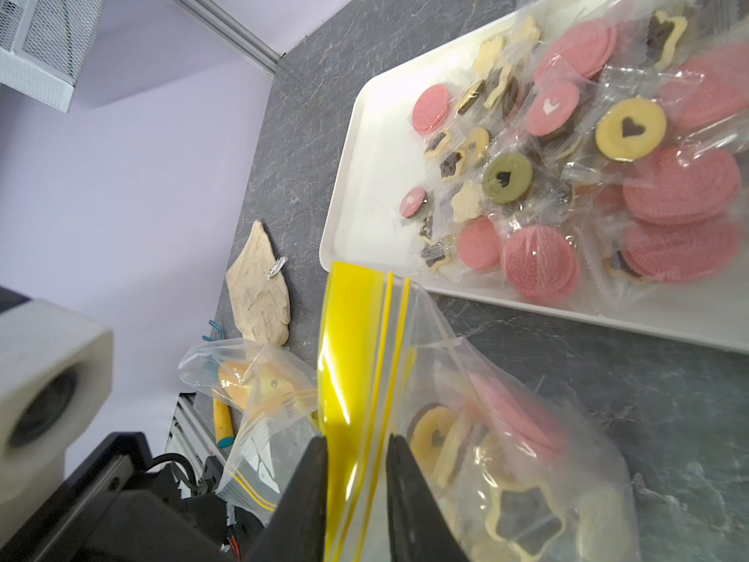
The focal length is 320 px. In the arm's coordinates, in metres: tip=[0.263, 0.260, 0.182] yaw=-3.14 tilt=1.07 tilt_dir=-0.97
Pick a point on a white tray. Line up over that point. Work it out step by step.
White tray: at (718, 312)
Spot straight below the gripper: (355, 457)
Offset right in the image: about 0.093 m
Offset up in the image: about 0.056 m
Image right, in the arm's axes = (cos(yaw), sin(yaw)) = (cos(-3.14), sin(-3.14)) = (-1.000, -0.002)
Image up, in the arm's axes = (-sin(yaw), cos(yaw)) = (0.002, -1.000)
Move = offset right * image right + offset up * image up = 0.093 * (-1.000, -0.002) + 0.056 * (0.002, -1.000) = (-0.093, -0.056) m
New position = tip + move = (0.263, 0.260) + (-0.093, -0.056) = (0.170, 0.204) m
Length of the move = sqrt((-0.093)^2 + (-0.056)^2) = 0.109 m
Lined up before the move (within 0.02 m)? 0.109 >= 0.02, so no
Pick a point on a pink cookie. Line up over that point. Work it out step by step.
Pink cookie: at (432, 105)
Spot straight below the gripper: (355, 457)
Offset right in the image: about -0.047 m (measured in the arm's xy plane; from this camera angle, the point appears right of the landing spot)
Offset up in the image: about 0.277 m
Image right, in the arm's axes = (cos(yaw), sin(yaw)) = (cos(-3.14), sin(-3.14)) = (-1.000, -0.002)
Image up, in the arm's axes = (-sin(yaw), cos(yaw)) = (0.002, -1.000)
Move = offset right * image right + offset up * image up = -0.047 * (-1.000, -0.002) + 0.277 * (0.002, -1.000) = (0.048, -0.277) m
New position = tip + move = (0.263, 0.260) + (0.048, -0.277) = (0.311, -0.017) m
Length of the move = sqrt(0.048^2 + (-0.277)^2) = 0.281 m
Lined up before the move (within 0.02 m)? 0.281 >= 0.02, so no
